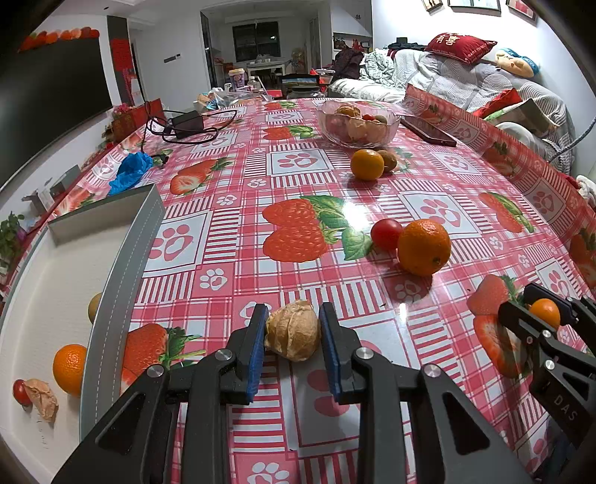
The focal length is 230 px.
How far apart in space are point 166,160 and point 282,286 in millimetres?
289

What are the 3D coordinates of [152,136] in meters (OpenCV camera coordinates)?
(-0.365, -0.306, 0.459)

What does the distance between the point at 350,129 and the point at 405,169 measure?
87 millimetres

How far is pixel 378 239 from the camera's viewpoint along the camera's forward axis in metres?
0.152

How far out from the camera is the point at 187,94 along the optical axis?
3.241 meters

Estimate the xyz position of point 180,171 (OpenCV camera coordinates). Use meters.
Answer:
(-0.155, -0.115, 0.276)

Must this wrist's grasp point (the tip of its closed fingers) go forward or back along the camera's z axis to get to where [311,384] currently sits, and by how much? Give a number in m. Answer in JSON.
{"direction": "back", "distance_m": 0.030}

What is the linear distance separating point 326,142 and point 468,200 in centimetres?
21.0

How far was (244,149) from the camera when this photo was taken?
29.8cm

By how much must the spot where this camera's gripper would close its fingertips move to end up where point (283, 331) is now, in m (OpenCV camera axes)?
(-0.004, 0.000, -0.033)

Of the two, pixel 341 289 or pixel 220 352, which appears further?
pixel 341 289

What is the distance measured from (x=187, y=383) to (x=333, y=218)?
15.7 cm

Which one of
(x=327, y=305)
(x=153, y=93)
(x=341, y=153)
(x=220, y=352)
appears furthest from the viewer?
(x=153, y=93)

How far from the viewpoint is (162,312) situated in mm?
132

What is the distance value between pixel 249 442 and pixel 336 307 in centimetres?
8.9

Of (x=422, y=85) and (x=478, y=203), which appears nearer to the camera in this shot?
(x=478, y=203)

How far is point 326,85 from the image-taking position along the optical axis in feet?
6.214

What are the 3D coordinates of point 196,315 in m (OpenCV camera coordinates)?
(-0.060, 0.038, 0.130)

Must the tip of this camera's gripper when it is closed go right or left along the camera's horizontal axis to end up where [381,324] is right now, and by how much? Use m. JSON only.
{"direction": "right", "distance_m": 0.051}

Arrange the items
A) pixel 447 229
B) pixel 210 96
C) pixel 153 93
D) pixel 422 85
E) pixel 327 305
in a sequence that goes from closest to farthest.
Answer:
pixel 327 305
pixel 447 229
pixel 210 96
pixel 422 85
pixel 153 93

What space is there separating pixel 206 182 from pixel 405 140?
31.7cm

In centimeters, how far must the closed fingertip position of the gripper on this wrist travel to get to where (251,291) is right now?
3.0

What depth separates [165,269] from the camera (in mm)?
158

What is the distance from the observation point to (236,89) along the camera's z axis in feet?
2.908

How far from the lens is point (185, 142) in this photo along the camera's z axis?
0.343 metres

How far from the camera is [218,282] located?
5.77 inches

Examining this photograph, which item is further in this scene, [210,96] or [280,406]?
[210,96]
